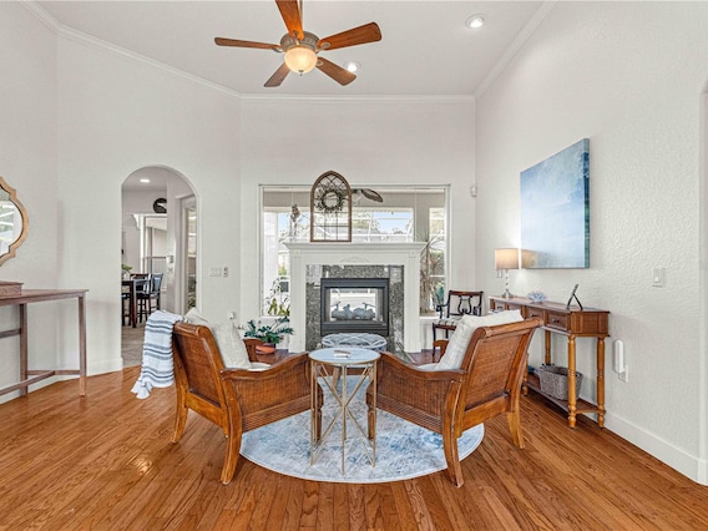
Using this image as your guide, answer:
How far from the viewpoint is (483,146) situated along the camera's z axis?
17.0 ft

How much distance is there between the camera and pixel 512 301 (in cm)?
357

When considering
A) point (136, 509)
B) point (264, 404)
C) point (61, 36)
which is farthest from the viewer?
point (61, 36)

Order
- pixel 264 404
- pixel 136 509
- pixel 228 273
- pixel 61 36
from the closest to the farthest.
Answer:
1. pixel 136 509
2. pixel 264 404
3. pixel 61 36
4. pixel 228 273

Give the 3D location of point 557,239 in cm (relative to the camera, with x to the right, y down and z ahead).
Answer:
(173, -22, 334)

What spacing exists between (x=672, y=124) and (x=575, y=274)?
127cm

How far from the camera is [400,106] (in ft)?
17.9

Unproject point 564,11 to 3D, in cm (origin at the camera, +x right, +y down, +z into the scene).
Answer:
(176, -213, 329)

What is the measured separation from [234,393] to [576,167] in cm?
299

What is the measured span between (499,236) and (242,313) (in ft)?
11.5

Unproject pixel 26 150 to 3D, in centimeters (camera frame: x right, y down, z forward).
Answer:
(-299, -105, 346)

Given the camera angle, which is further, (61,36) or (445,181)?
(445,181)

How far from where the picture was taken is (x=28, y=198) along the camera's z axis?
348 centimetres

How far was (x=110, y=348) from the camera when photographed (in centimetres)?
419

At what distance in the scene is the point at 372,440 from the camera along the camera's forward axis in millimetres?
2500

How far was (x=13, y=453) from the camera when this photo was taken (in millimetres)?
2364

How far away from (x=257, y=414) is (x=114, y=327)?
9.54 feet

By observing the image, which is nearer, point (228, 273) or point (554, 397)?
point (554, 397)

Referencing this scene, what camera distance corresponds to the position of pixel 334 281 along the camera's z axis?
17.0ft

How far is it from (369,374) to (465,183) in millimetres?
3861

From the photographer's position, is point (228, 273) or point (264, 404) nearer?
point (264, 404)

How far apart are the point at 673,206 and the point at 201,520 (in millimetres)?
3020

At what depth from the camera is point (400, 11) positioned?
3585mm
